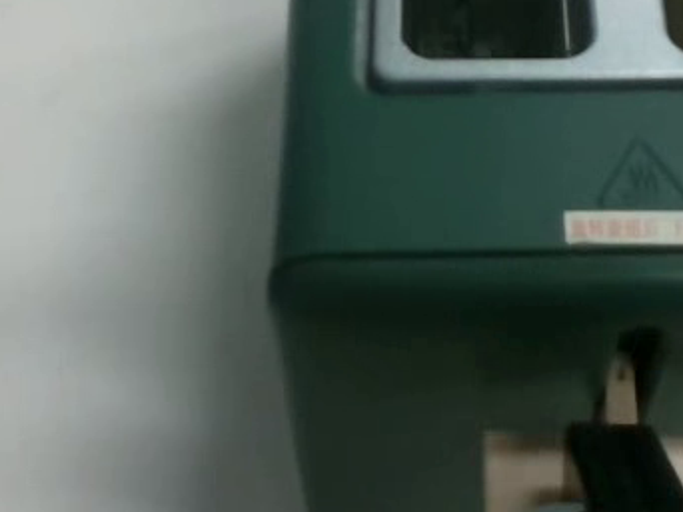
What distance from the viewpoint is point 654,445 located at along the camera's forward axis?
16.5 centimetres

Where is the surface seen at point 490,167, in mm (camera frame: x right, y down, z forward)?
(25, -15, 202)

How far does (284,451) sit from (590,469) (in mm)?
194

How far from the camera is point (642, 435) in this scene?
170 mm

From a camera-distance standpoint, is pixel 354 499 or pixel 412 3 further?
pixel 354 499

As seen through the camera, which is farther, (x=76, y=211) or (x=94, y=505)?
(x=76, y=211)

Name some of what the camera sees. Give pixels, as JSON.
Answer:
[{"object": "lever", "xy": [522, 473]}]

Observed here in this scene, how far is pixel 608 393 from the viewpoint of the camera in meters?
0.212

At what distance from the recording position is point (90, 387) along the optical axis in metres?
0.362

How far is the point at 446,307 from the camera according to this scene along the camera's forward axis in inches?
7.71

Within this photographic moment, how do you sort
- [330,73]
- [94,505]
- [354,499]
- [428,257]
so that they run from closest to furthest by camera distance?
[428,257]
[330,73]
[354,499]
[94,505]

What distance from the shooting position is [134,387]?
36.1cm

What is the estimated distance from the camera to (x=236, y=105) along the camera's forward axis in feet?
1.373

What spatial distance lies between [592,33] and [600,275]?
50 mm

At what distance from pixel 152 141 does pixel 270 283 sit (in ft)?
0.722

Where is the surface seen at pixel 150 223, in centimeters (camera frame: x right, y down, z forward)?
(-6.1, -1.1, 39.3)

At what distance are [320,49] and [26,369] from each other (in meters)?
0.186

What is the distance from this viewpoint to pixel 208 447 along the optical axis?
0.348m
